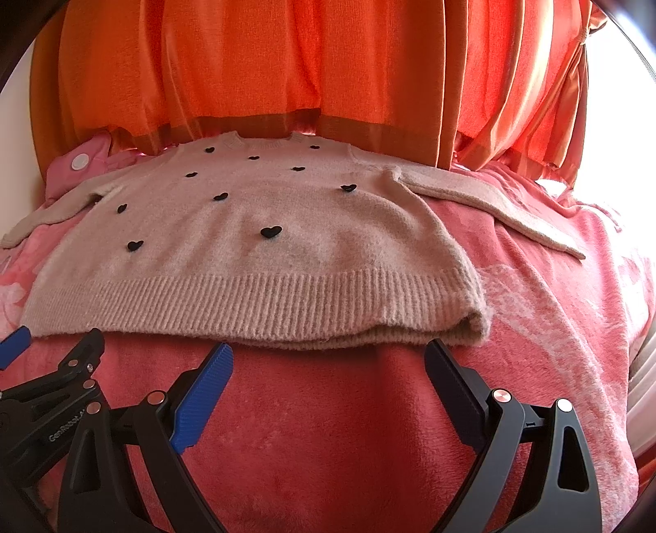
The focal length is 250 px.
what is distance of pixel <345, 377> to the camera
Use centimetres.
15.0 cm
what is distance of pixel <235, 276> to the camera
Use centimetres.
19.7 cm
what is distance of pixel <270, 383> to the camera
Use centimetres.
14.3 cm
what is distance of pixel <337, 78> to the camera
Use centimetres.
41.2 cm
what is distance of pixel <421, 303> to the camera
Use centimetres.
18.2 cm
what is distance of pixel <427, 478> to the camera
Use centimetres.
9.7 cm
